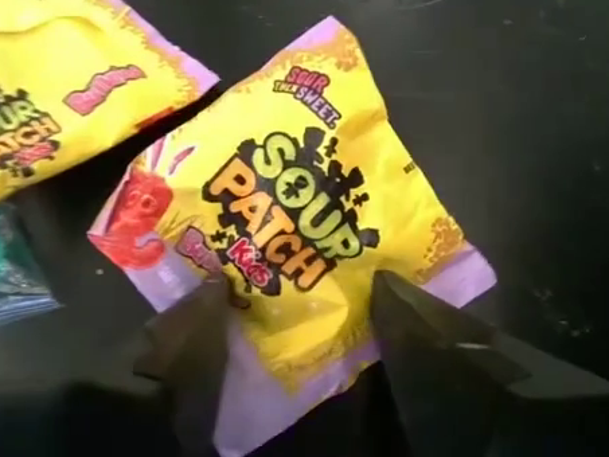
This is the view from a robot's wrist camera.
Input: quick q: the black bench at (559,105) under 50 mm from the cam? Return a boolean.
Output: false
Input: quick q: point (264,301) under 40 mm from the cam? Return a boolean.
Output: false
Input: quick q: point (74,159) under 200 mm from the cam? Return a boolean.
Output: true
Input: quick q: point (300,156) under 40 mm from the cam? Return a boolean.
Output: false
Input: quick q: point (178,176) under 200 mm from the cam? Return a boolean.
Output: true
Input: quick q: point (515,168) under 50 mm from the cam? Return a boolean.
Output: false
